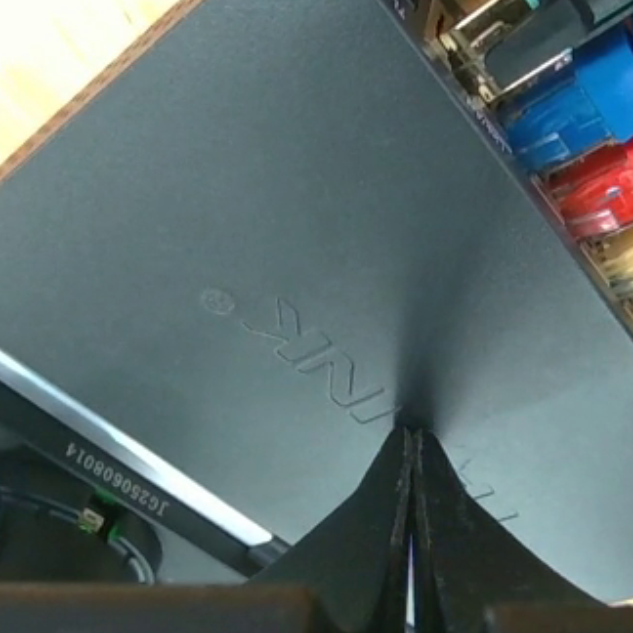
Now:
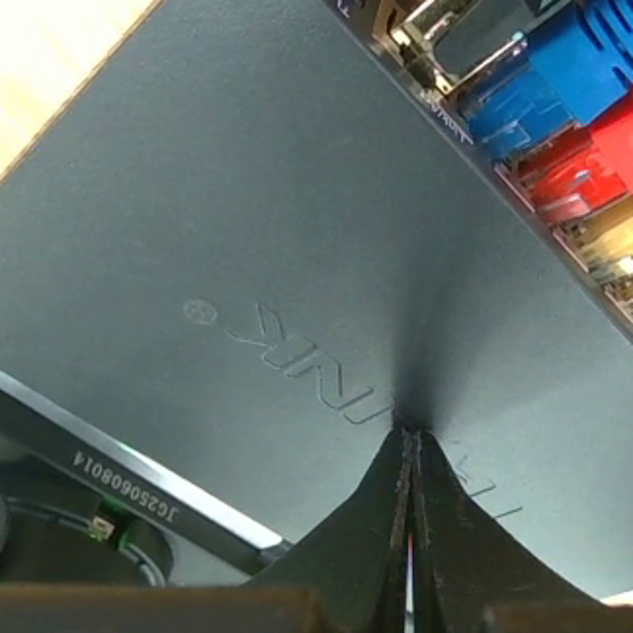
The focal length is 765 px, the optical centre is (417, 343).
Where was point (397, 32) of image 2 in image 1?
[445, 37]
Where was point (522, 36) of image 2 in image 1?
[570, 51]
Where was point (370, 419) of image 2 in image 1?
[377, 418]
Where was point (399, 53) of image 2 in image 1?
[447, 58]
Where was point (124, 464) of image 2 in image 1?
[116, 456]
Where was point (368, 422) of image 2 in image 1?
[374, 422]
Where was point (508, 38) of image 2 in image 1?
[557, 51]
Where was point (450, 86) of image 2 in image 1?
[491, 95]
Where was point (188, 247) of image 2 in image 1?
[211, 247]
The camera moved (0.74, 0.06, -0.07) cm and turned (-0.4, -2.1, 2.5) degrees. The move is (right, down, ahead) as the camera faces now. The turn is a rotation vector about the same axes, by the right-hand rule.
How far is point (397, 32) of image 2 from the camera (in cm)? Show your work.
In image 1: (445, 37)
Lens distortion: small
Corrected for the turn = (445, 37) rotated by (0.4, 2.1, -2.5) degrees = (460, 29)
Parallax in x = 460 − 397 = 63 px
Pixels from centre = 460 − 417 = 43 px
Depth = (focal length × move right − pixels from centre × move ahead) / parallax = (765 × 0.74 − 43 × (-0.07)) / 63 = (566.1 − (-3.01)) / 63 = 569.11 / 63 = 9.0 cm
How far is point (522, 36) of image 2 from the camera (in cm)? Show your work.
In image 1: (570, 51)
Lens distortion: small
Corrected for the turn = (570, 51) rotated by (0.4, 2.1, -2.5) degrees = (587, 35)
Parallax in x = 587 − 522 = 65 px
Pixels from centre = 587 − 417 = 170 px
Depth = (focal length × move right − pixels from centre × move ahead) / parallax = (765 × 0.74 − 170 × (-0.07)) / 65 = (566.1 − (-11.9)) / 65 = 578 / 65 = 8.9 cm
